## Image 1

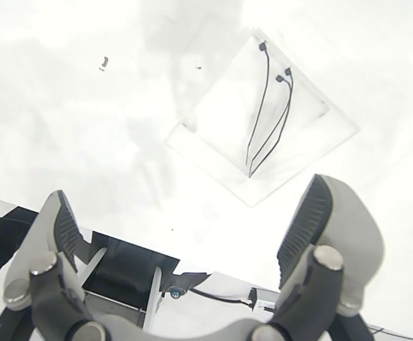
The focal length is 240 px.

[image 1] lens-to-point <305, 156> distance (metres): 0.218
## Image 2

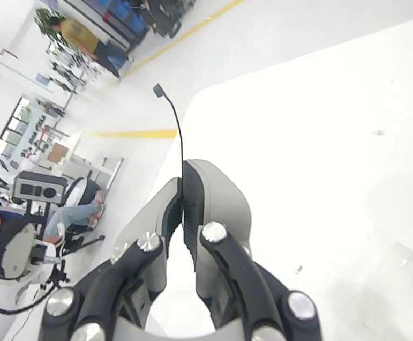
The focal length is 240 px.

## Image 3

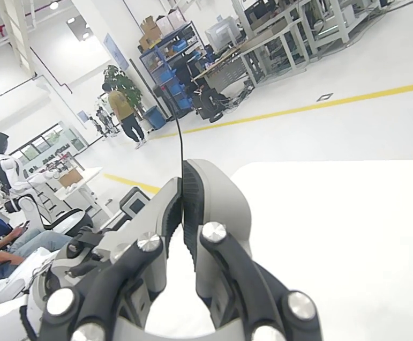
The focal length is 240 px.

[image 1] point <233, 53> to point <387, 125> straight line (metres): 0.130
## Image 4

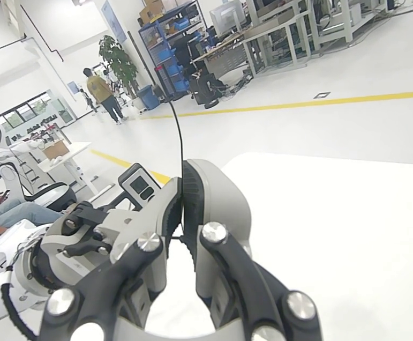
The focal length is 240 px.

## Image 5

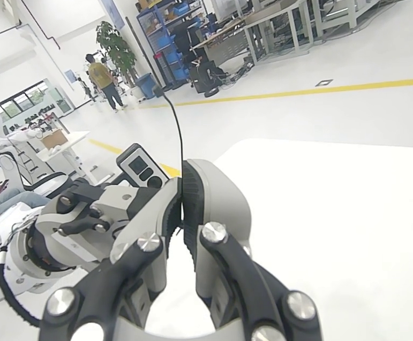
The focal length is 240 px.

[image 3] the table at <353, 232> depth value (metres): 0.426
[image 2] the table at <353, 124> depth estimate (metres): 0.368
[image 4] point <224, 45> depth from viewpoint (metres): 3.881
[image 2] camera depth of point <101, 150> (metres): 3.750
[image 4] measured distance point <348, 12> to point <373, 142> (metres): 2.593
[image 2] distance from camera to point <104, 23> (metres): 4.586
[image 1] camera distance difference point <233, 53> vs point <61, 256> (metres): 0.100
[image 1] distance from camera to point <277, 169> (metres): 0.227
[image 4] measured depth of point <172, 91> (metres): 5.230
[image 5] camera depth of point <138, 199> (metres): 0.148
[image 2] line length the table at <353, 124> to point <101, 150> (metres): 3.913
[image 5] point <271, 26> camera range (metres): 3.989
